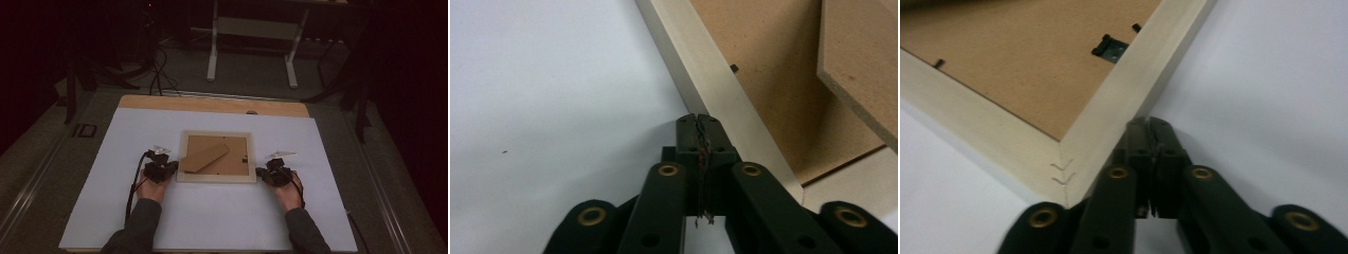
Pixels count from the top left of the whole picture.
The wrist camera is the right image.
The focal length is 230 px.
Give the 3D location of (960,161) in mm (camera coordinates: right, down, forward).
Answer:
(-91, 19, 127)

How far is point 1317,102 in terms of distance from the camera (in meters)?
0.114

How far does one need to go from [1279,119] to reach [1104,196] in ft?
0.327

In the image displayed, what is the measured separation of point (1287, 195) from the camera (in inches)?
3.90

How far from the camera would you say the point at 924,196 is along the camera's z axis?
0.398 ft

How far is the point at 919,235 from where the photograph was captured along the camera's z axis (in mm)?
113

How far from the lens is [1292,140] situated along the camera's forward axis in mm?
108

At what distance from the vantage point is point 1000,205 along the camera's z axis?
0.114 m

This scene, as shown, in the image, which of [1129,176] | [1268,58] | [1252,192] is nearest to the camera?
[1129,176]

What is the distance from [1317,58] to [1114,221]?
142 mm

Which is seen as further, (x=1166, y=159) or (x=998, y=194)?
(x=998, y=194)

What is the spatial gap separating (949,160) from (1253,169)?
0.522 ft

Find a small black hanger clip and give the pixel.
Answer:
(1109,48)

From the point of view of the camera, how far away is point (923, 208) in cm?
11.9

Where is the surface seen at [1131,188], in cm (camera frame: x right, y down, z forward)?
(0.2, 1.7, 6.4)

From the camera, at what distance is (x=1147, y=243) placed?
9.8cm

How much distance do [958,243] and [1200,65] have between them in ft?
0.507
